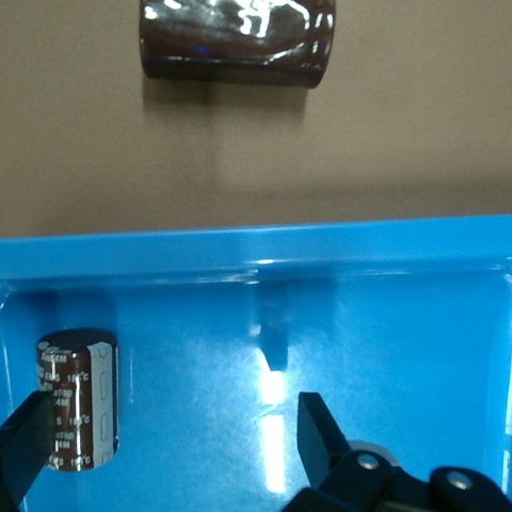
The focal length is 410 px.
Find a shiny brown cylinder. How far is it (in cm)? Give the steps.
Pixel: (235, 37)
Opposite edges: (140, 44), (332, 44)
Size in the image = 332 - 140 = 192 px
Real size ≈ 6.2 cm
Distance = focal length · real size / size in the image = 410 · 6.2 / 192 = 13.2 cm
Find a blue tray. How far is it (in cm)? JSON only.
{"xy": [390, 320], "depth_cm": 17.0}
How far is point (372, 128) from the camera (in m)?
0.160
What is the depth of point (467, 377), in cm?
17.4
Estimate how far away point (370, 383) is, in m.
0.174
